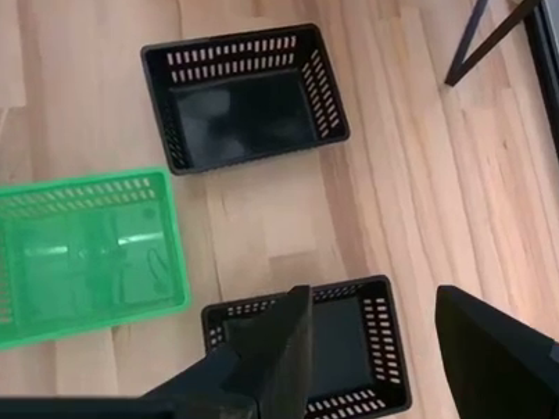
The green basket at 68,268 is located 35.1 cm from the end effector's fingertips.
To bring the jaws onto the black basket at 244,88 vertically in the wrist view, the gripper should travel 2.8 cm up.
The photo places the black basket at 244,88 at a depth of 43.6 cm.
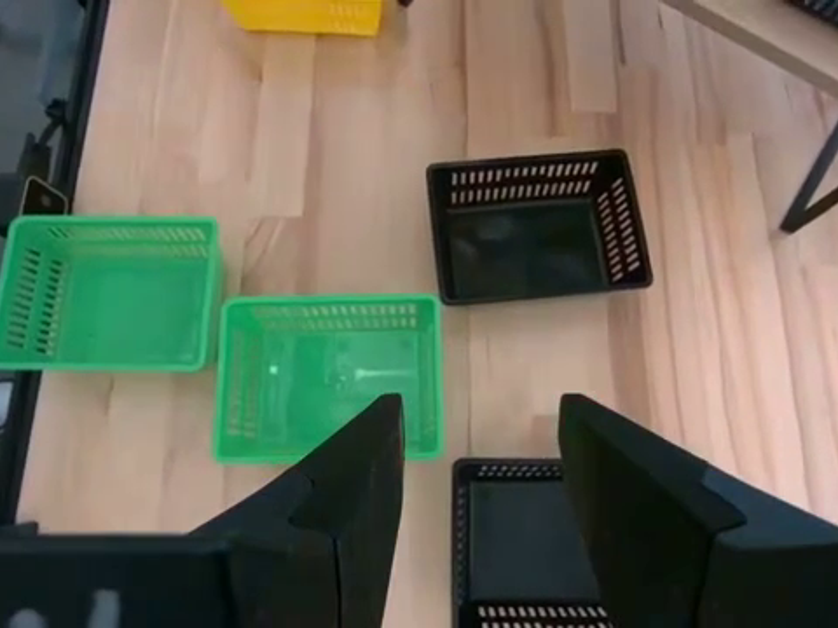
The green basket at 112,279 is located 43.8 cm from the end effector's fingertips.
To bring the jaws onto the black table basket at 522,578 vertically in the wrist view, the gripper should travel 25.9 cm down.
The photo places the black table basket at 522,578 at a depth of 40.0 cm.
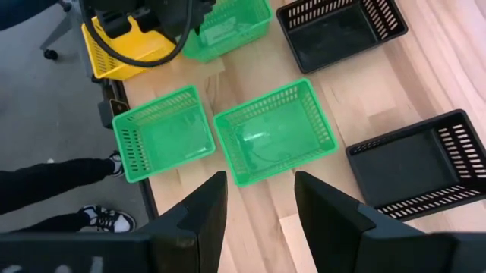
The black basket at 419,165 is located 35.5 cm from the end effector's fingertips.
The photo places the green basket at 162,132 at a depth of 43.8 cm.
